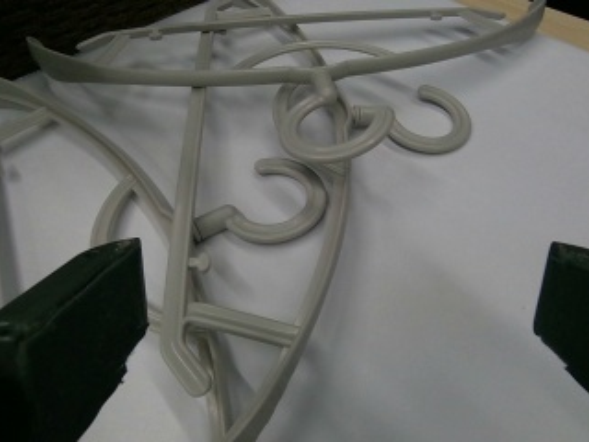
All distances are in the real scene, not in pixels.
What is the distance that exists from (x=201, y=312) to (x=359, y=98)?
0.198m

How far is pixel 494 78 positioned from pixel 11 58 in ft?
1.249

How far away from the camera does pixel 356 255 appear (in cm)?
21.7

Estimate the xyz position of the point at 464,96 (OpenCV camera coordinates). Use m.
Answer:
(0.127, -0.092, 0.295)

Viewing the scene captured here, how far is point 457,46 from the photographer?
11.97 inches

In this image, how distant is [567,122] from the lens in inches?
10.76

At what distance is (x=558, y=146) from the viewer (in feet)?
0.854

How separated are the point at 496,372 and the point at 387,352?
0.048m

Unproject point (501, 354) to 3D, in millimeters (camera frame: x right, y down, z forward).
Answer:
(95, 61, 182)

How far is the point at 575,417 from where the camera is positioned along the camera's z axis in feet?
0.541

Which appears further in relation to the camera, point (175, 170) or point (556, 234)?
point (175, 170)

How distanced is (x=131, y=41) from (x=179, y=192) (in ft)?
0.683

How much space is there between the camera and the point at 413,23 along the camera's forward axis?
0.361 metres

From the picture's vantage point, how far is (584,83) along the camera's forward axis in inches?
11.73

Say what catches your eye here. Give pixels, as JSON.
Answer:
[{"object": "hangers", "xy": [278, 194]}]

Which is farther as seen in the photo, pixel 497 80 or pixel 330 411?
pixel 497 80

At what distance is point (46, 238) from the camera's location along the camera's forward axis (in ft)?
0.764

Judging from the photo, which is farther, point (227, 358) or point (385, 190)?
point (385, 190)
